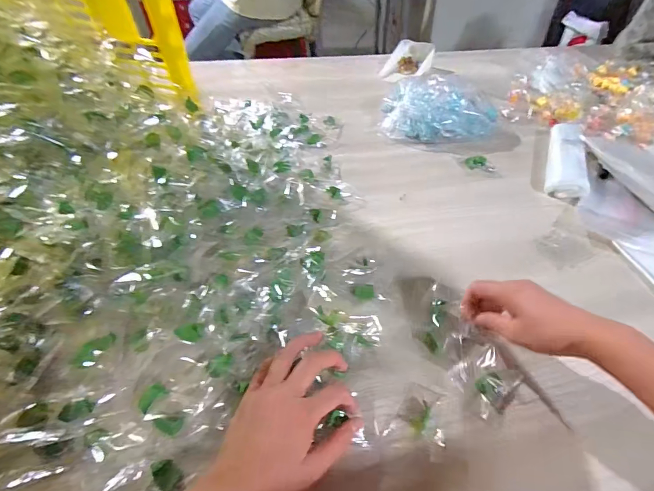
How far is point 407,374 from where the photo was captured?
39.7cm

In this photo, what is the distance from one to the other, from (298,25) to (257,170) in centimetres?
109.0

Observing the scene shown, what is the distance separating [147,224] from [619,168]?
27.78 inches

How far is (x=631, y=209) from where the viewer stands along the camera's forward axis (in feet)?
1.756

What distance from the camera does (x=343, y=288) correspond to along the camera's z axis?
1.542ft

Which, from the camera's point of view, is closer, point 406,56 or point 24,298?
point 24,298

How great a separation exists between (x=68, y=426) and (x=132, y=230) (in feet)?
0.687

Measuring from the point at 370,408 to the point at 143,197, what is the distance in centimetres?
37.7

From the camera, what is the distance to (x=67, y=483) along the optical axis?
350 millimetres

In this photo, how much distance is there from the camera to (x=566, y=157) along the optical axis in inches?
24.36

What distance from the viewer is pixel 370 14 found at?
207.6 cm

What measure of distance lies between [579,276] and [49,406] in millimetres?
632

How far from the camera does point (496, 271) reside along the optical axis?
0.487 meters

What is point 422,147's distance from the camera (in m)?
0.719

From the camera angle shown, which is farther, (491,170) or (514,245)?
(491,170)

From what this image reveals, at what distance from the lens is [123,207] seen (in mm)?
487

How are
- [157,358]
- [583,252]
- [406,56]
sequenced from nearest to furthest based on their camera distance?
[157,358] → [583,252] → [406,56]

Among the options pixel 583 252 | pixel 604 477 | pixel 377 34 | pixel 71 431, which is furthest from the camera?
pixel 377 34

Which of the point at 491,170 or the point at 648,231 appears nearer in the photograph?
the point at 648,231

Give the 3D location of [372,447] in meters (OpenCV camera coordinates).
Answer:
(0.045, 0.190, 0.344)

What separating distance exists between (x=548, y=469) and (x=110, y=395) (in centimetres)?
42.7

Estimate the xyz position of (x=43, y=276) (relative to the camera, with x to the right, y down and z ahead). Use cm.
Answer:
(-32.2, 3.6, 46.5)

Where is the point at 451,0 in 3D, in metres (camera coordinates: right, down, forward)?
(0.539, -1.043, 1.513)
